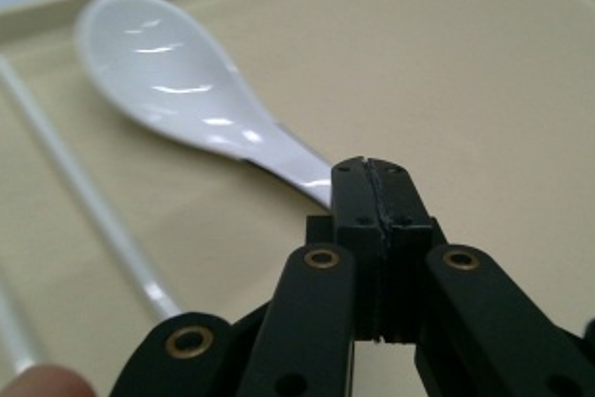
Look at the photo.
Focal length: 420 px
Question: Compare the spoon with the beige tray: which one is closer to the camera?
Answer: the spoon

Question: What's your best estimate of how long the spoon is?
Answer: 3.4 inches

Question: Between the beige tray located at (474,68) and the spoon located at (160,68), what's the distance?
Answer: 5.7 inches

